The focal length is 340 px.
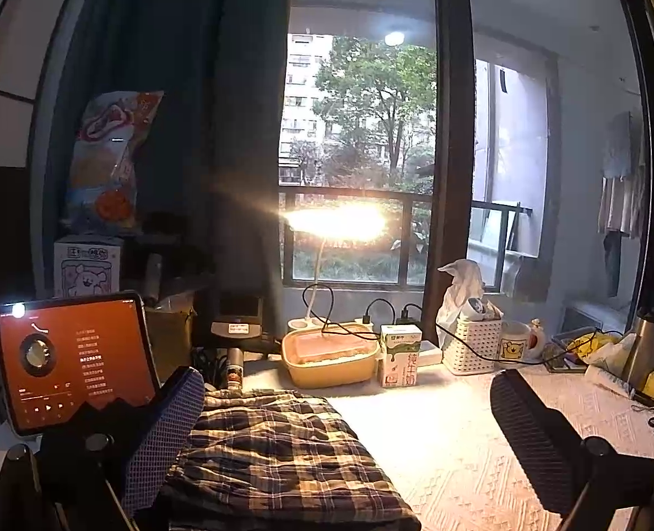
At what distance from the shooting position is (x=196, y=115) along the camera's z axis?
0.545 m

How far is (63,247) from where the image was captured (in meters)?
0.411

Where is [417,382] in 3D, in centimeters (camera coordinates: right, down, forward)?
(16.4, 21.4, 57.8)

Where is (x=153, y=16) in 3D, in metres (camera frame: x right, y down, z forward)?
(-0.373, -0.522, 0.497)

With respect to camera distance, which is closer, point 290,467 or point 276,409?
point 290,467

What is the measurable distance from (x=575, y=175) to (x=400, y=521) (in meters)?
2.376

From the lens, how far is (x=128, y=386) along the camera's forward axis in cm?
39.1

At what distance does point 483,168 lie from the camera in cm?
252.4

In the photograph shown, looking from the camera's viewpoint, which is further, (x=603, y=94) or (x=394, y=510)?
(x=603, y=94)

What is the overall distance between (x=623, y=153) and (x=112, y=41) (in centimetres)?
219.5

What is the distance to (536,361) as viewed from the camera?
61.5 centimetres

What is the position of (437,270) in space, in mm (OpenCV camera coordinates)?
(243, 10, 718)

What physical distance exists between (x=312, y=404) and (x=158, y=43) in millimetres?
724

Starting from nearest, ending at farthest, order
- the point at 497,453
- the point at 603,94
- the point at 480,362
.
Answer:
1. the point at 497,453
2. the point at 480,362
3. the point at 603,94

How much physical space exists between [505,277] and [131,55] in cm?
248.6

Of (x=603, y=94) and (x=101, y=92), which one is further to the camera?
(x=603, y=94)

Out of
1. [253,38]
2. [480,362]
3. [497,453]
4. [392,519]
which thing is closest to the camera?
[392,519]

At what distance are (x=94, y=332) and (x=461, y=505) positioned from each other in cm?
51.1

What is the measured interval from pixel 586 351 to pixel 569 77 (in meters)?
2.193

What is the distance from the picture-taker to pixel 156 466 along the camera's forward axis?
2.79 inches

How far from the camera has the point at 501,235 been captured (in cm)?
229.3

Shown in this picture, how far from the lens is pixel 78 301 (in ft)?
1.235

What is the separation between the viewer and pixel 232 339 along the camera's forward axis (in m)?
0.511
